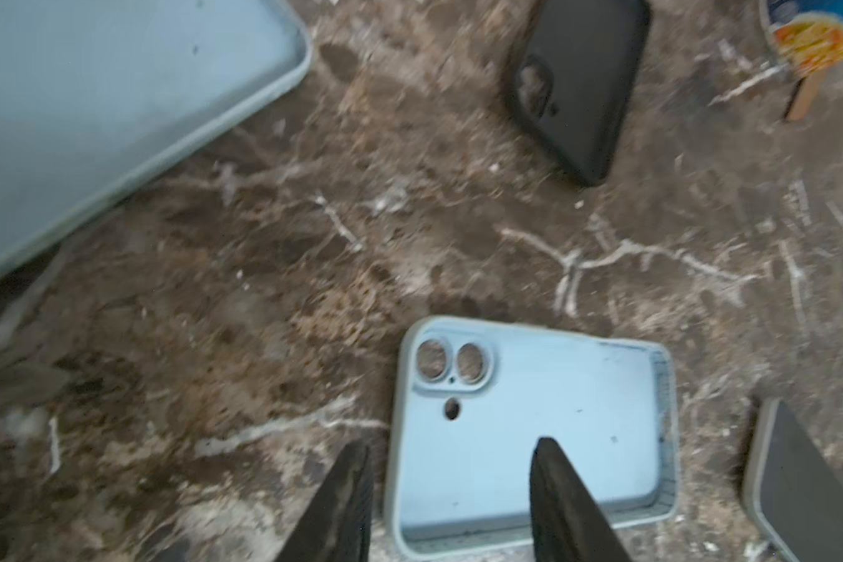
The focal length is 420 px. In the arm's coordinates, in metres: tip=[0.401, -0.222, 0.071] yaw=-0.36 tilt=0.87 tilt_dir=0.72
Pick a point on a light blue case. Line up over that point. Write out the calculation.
Light blue case: at (581, 389)
Where the gripper would land: (359, 430)
Gap right in the image ≈ 0.104 m
Gap up in the image ≈ 0.007 m
Image right, in the arm's axes = (cos(yaw), sin(yaw)) = (cos(-0.36), sin(-0.36)) = (0.936, -0.352)
Image up, in the arm's axes = (-sin(yaw), cos(yaw)) = (0.352, 0.936)
Move = gap right × image right + gap up × image up = 0.104 × (0.936, -0.352) + 0.007 × (0.352, 0.936) = (0.100, -0.030) m
Goal = tip + move = (0.401, -0.222) + (0.100, -0.030) = (0.501, -0.252) m
Distance to move = √(0.100² + (-0.030)²) = 0.104 m
Lined up already (within 0.02 m)? 0.104 ≥ 0.02, so no
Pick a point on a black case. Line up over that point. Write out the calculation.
Black case: at (568, 85)
Where the gripper would land: (359, 430)
Gap right in the image ≈ 0.106 m
Gap up in the image ≈ 0.153 m
Image right, in the arm's axes = (cos(yaw), sin(yaw)) = (cos(-0.36), sin(-0.36)) = (0.936, -0.352)
Image up, in the arm's axes = (-sin(yaw), cos(yaw)) = (0.352, 0.936)
Move = gap right × image right + gap up × image up = 0.106 × (0.936, -0.352) + 0.153 × (0.352, 0.936) = (0.153, 0.106) m
Goal = tip + move = (0.401, -0.222) + (0.153, 0.106) = (0.554, -0.116) m
Distance to move = √(0.153² + 0.106²) = 0.186 m
Lined up already (within 0.02 m)? 0.186 ≥ 0.02, so no
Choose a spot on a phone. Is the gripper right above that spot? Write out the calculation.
Phone: at (801, 506)
Where the gripper would land: (359, 430)
Gap right in the image ≈ 0.272 m
Gap up in the image ≈ -0.061 m
Image right, in the arm's axes = (cos(yaw), sin(yaw)) = (cos(-0.36), sin(-0.36)) = (0.936, -0.352)
Image up, in the arm's axes = (-sin(yaw), cos(yaw)) = (0.352, 0.936)
Move = gap right × image right + gap up × image up = 0.272 × (0.936, -0.352) + (-0.061) × (0.352, 0.936) = (0.233, -0.153) m
Goal = tip + move = (0.401, -0.222) + (0.233, -0.153) = (0.634, -0.375) m
Distance to move = √(0.233² + (-0.153)²) = 0.279 m
Lined up (within 0.02 m)? 0.279 ≥ 0.02, so no
